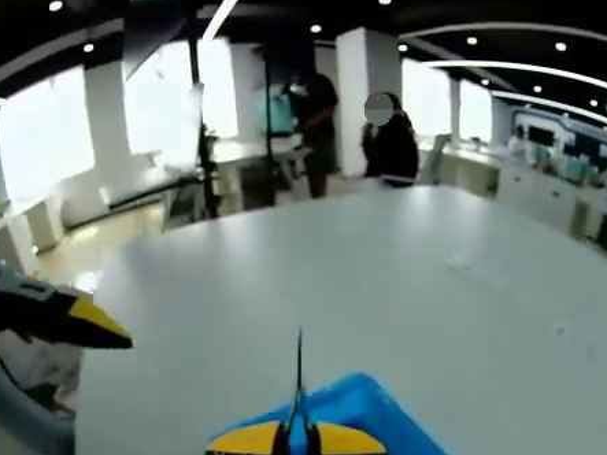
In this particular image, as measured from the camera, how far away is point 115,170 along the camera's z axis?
10.990 feet

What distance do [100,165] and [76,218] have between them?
2.758ft

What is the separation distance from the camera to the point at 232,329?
32.5 centimetres

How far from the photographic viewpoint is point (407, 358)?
0.889 ft

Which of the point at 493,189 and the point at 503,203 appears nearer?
the point at 503,203

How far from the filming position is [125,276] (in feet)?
1.522

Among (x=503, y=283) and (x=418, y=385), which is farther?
(x=503, y=283)

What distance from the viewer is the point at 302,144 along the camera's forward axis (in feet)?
7.426

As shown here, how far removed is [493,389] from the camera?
21.5 cm

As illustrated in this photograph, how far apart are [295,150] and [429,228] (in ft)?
5.673

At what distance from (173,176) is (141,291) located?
42.3cm

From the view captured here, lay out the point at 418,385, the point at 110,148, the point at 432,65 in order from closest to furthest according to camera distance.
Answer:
the point at 418,385, the point at 110,148, the point at 432,65

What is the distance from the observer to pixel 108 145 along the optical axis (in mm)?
3212

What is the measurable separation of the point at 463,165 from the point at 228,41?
3.382 meters

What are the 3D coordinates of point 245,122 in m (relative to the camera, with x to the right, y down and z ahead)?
(-0.786, -1.507, 3.875)

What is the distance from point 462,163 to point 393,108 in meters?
1.721

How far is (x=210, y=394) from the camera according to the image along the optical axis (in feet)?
0.767

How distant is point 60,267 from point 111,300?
2.664 metres

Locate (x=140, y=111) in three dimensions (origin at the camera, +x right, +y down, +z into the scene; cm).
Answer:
(-214.5, -167.9, 328.4)

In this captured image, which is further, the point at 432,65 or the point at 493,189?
the point at 432,65

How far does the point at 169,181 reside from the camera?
2.261ft

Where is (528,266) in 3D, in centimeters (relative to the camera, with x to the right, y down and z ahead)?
(45.3, 5.3, 45.4)

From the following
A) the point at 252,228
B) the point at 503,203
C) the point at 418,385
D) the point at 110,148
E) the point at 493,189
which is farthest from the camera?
the point at 110,148
